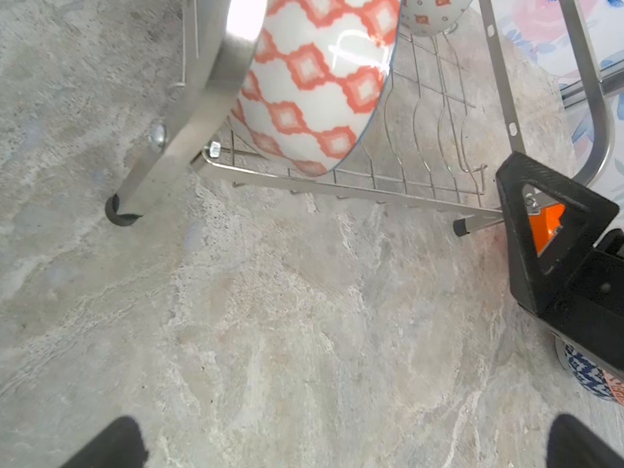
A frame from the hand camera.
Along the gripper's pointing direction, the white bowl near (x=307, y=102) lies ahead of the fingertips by 9.1 cm.
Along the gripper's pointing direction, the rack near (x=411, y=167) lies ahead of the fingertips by 29.8 cm.
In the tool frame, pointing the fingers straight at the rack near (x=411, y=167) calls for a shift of 6.1 cm to the right and 6.8 cm down.
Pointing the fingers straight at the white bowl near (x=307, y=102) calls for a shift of 1.5 cm to the left and 4.6 cm up.
